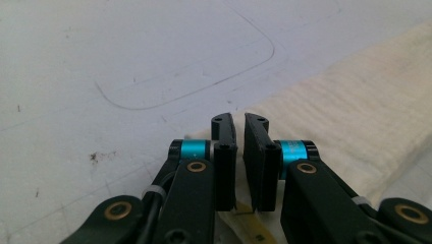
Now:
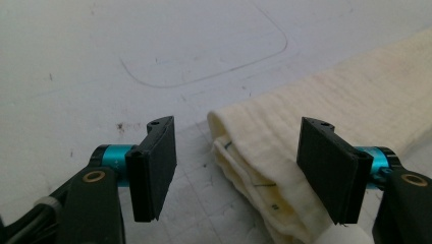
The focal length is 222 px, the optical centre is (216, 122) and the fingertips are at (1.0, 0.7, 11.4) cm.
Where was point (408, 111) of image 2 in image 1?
[407, 114]
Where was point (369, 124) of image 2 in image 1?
[363, 132]
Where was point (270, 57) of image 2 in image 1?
[257, 66]
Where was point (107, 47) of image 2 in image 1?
[82, 71]
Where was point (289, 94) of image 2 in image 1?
[273, 106]
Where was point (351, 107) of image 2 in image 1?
[342, 113]
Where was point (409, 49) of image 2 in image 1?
[405, 44]
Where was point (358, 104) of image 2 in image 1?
[350, 109]
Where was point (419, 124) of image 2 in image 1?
[420, 128]
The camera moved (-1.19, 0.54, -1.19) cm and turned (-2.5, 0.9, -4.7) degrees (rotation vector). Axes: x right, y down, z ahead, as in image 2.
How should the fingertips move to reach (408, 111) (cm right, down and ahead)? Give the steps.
Match in image 1: (407, 114)
Lens distortion: small
With the camera's turn undone = (407, 114) rotated by (2.5, -0.9, 4.7) degrees = (402, 120)
Shift in y = 120 - 111 = 9 px, too small to triangulate
Depth by eye ≈ 14.5 cm
Right of the camera ≈ 12.7 cm
Down from the camera ≈ -0.7 cm
Offset = (right, down, depth) - fingertips = (12.7, -0.7, 14.5) - (1.0, 0.7, 11.4) = (11.7, -1.4, 3.1) cm
Would the fingertips close on that exact spot? no
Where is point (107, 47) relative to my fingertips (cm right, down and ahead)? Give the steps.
Match in image 1: (82, 71)
Lens distortion: small
With the camera's turn undone = (82, 71) rotated by (2.5, -0.9, 4.7) degrees = (81, 49)
Shift in x = 81 - 107 = -26 px
Pixels from centre = 81 - 216 = -135 px
Depth = (focal length × move right - pixels from centre × move ahead) / shift = (222 × (-1.19) - (-135) × (-1.19)) / (-26) = (-264.18 - 160.65) / (-26) = -424.83 / (-26) = 16.3 cm
Right of the camera = (x - centre x) × depth / focal length = (107 - 216) × 16.3 / 222 = -8.0 cm
Down from the camera = (y - centre y) × depth / focal length = (47 - 122) × 16.3 / 222 = -5.5 cm
Offset = (right, down, depth) - fingertips = (-8.0, -5.5, 16.3) - (1.0, 0.7, 11.4) = (-9.0, -6.2, 4.9) cm
Would the fingertips close on that exact spot? no
